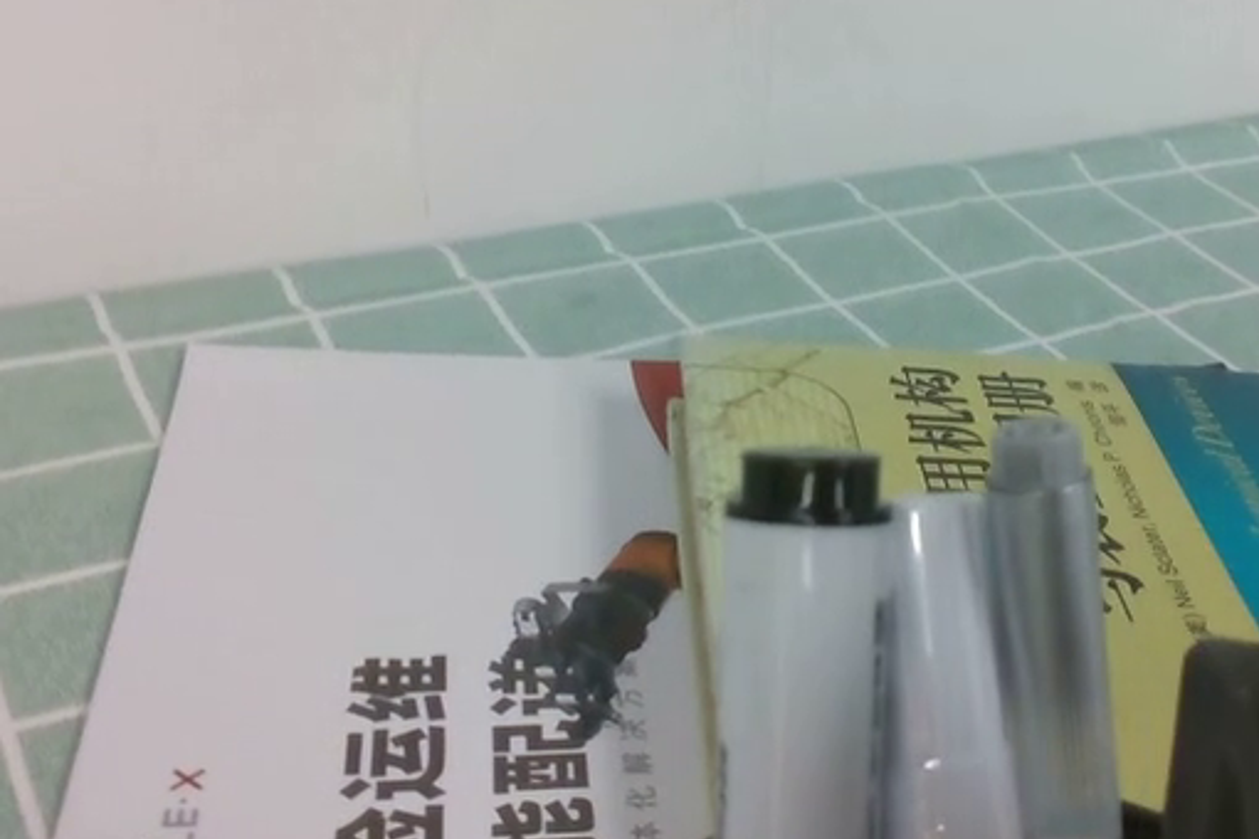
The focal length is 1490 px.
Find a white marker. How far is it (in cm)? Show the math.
Position in the image: (808, 519)
Opposite edges: (720, 729), (873, 735)
Size in the image = √((873 - 720)² + (735 - 729)²) = 153 px
Physical size ≈ 1.4 cm
Distance = focal length × physical size / size in the image = 1490 × 1.4 / 153 = 13.6 cm
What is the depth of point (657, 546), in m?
0.328
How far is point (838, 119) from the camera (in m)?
0.472
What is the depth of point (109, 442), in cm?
33.6
